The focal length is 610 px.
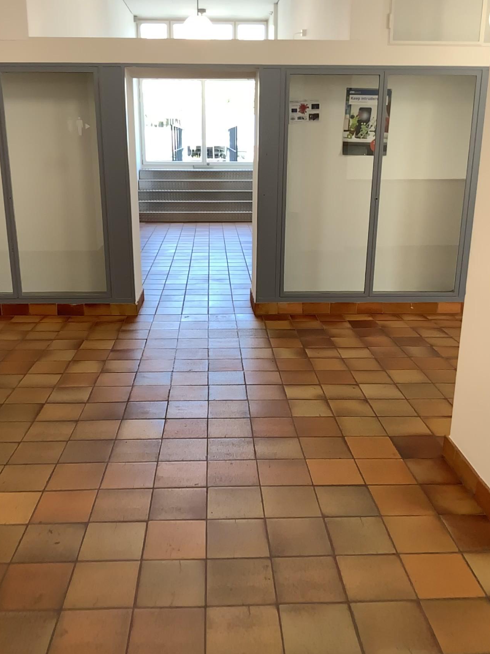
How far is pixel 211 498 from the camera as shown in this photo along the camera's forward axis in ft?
9.21

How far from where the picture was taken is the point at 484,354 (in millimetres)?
2741

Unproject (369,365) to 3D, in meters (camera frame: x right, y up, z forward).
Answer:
(0.90, -0.28, 4.42)

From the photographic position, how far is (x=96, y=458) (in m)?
3.14

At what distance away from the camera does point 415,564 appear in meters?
2.40

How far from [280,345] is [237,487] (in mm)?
2037

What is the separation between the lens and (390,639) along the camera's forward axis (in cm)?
206

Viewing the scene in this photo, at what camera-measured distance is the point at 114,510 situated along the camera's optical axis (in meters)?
2.71

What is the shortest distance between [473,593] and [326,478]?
87cm

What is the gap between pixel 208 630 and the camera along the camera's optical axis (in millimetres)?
2078

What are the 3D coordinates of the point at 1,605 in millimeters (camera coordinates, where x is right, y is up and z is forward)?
(-854, -974, 2172)

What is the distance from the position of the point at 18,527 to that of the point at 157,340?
2.48 metres

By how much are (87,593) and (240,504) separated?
0.78 meters

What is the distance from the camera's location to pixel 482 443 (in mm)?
2811

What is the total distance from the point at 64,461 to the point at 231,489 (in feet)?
2.89

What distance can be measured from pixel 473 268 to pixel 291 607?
1.66 m

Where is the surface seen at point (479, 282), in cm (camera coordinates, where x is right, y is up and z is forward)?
(106, 20, 277)

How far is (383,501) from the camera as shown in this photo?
110 inches
